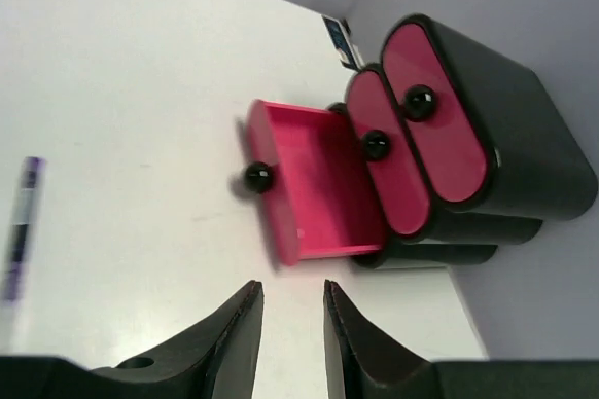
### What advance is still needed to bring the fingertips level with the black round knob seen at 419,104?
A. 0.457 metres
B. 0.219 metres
B.

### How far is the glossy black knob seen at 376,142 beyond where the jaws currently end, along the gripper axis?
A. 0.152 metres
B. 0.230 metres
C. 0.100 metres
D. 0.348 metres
B.

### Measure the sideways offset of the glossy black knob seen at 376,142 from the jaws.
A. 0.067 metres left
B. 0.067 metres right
B.

